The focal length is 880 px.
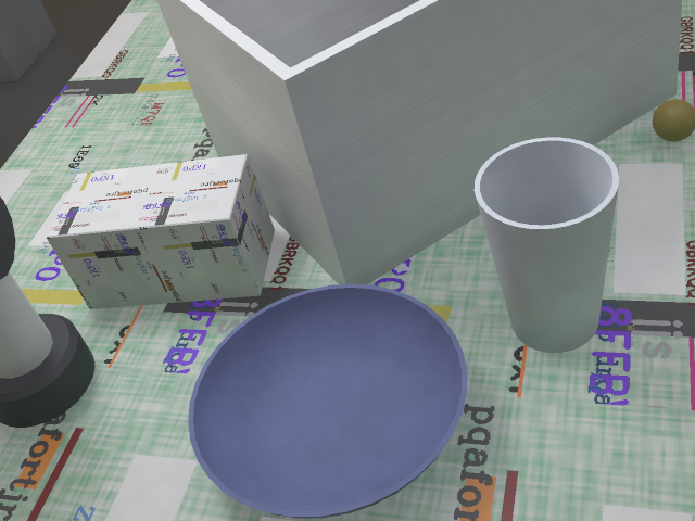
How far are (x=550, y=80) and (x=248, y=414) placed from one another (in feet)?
0.958

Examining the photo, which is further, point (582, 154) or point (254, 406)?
point (254, 406)

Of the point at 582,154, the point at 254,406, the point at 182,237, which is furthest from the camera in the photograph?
the point at 182,237

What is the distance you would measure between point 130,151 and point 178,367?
0.268 m

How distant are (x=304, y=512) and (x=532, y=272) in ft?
0.559

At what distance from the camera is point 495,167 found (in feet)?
1.583

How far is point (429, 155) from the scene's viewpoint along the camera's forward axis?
1.827ft

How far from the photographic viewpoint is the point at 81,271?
60.0cm

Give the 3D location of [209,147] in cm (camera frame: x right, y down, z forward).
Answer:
(-11.8, -9.6, 74.5)

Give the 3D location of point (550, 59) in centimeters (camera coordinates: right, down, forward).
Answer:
(13.2, -13.1, 57.0)

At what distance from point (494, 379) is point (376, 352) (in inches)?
2.89

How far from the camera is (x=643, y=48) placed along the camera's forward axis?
61.5 centimetres

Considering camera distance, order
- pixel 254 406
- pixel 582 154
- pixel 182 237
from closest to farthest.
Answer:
pixel 582 154 → pixel 254 406 → pixel 182 237

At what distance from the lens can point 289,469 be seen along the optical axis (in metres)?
0.492

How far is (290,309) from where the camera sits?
54.6 cm

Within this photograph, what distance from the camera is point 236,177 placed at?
582mm

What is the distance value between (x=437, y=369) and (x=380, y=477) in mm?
71

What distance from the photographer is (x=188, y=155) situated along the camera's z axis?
74.2 cm

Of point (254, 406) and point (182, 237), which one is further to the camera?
point (182, 237)

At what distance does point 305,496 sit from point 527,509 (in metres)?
0.116

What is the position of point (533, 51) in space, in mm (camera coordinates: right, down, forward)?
(119, -133, 559)

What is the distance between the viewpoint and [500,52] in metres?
0.543
